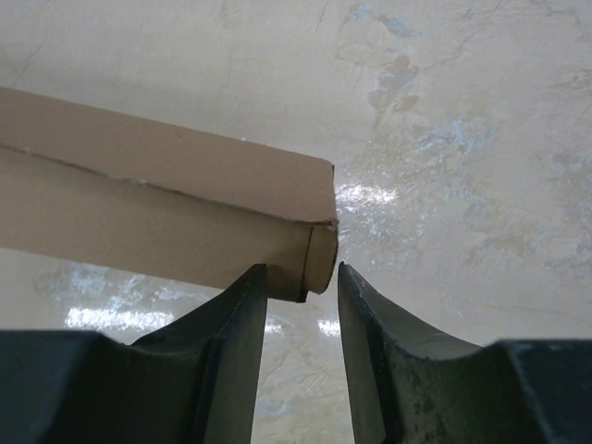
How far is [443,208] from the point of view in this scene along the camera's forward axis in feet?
1.129

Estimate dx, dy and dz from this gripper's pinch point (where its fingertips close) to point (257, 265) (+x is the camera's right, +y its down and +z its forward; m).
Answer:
(-0.016, -0.003, -0.009)

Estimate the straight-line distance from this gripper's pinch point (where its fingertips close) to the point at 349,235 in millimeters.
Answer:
194

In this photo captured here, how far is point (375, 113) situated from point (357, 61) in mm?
51

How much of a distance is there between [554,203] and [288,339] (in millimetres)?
289

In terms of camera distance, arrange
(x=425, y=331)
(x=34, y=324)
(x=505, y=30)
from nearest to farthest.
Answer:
(x=425, y=331) → (x=34, y=324) → (x=505, y=30)

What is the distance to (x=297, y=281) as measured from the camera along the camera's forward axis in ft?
0.496

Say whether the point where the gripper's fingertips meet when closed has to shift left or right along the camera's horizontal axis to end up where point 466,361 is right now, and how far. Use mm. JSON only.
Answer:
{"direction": "right", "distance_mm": 19}

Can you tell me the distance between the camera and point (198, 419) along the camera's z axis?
64 mm

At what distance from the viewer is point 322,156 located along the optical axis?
335 mm

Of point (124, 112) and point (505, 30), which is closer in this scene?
point (124, 112)

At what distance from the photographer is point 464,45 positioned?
0.344 metres

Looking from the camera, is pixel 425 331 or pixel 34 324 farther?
pixel 34 324

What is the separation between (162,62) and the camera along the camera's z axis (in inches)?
12.75

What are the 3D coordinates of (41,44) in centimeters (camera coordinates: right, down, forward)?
(-23.0, -16.1, 31.6)

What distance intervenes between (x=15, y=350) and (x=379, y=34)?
373 millimetres

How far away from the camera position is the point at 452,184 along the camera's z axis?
13.56 inches

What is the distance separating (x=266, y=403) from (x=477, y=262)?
0.785 ft

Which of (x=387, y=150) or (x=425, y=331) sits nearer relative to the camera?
(x=425, y=331)

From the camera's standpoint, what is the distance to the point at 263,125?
13.03 inches

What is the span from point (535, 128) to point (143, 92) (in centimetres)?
37.0

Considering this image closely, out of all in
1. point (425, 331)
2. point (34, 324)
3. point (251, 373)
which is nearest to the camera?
point (425, 331)

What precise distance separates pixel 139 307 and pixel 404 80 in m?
0.321

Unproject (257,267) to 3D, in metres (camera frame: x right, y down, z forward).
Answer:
(-0.017, 0.015, 0.137)

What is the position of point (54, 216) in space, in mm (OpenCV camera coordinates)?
(-99, -4, 143)

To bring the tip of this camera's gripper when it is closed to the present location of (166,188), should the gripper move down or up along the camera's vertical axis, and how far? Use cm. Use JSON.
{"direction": "up", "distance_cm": 3.3}

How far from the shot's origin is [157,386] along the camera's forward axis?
48 mm
